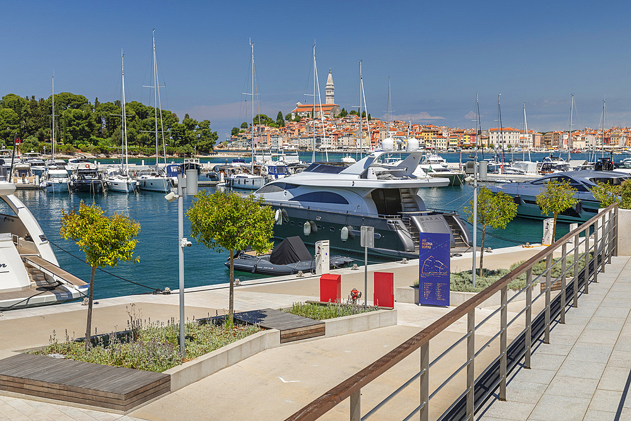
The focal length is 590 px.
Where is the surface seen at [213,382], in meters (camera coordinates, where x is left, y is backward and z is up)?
(1.37, -7.93, -2.31)

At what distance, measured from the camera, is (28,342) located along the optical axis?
10.2 meters

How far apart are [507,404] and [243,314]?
713cm

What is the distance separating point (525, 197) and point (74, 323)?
115 feet

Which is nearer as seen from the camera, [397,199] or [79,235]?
[79,235]

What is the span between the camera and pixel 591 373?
14.5 ft

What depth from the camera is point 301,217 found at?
2831 cm

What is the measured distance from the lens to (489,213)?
1642cm

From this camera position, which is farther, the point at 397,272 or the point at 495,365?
the point at 397,272

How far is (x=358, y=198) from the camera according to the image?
85.6ft

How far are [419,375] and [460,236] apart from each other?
21353 millimetres

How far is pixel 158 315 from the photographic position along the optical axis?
12477mm

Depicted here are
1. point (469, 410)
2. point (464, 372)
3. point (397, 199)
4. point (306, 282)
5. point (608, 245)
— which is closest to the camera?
point (469, 410)

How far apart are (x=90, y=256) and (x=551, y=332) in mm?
6917

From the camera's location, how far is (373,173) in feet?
85.9

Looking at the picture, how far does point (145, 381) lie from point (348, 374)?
2711 millimetres

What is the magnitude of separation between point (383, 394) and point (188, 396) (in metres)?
2.45

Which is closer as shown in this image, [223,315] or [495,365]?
[495,365]

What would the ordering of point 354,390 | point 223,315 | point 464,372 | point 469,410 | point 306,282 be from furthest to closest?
point 306,282 → point 223,315 → point 464,372 → point 469,410 → point 354,390

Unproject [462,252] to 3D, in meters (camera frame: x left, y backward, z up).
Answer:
(-5.54, -22.23, -1.60)

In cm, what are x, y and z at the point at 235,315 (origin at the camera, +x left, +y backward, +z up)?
(144, -1052, -188)

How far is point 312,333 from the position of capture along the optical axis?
10.0m

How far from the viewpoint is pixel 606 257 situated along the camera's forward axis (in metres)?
8.20
